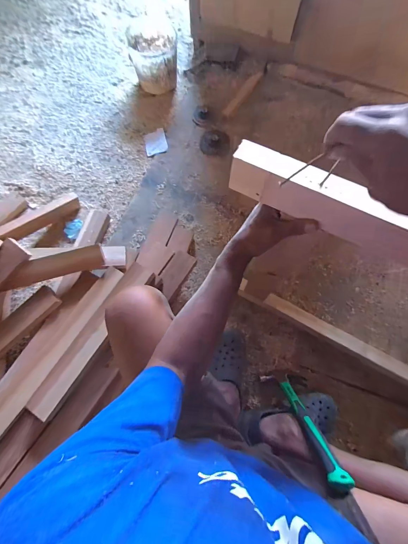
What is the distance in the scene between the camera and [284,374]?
0.78 meters

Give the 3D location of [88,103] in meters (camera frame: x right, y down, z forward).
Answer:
(-0.502, -0.735, 1.138)

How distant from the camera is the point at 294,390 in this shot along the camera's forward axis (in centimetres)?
73.1

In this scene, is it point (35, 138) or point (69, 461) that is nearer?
point (69, 461)

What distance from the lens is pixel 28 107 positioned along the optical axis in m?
1.12

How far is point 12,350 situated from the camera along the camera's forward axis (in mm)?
768

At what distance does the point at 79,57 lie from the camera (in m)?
1.21

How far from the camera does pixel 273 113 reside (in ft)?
3.52

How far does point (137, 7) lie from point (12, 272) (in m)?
1.52

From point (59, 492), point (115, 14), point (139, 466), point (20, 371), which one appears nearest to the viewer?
point (59, 492)

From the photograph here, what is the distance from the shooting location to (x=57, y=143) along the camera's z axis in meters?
1.06

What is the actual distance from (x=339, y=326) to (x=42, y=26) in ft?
6.24

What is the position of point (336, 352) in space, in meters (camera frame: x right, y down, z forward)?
(0.400, 0.245, 0.791)

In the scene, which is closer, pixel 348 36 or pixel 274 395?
pixel 274 395

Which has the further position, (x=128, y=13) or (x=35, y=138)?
(x=128, y=13)

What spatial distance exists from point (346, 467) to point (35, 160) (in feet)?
4.50

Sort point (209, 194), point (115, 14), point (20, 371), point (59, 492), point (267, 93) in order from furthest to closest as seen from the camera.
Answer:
point (115, 14), point (267, 93), point (209, 194), point (20, 371), point (59, 492)

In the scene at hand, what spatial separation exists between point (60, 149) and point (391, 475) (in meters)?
1.41

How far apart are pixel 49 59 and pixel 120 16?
0.44 metres

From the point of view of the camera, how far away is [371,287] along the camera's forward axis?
869 mm

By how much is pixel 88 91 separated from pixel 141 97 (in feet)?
0.76

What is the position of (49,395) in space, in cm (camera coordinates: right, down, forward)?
(-37.0, 29.5, 62.7)

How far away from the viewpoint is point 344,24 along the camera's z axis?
0.96 meters
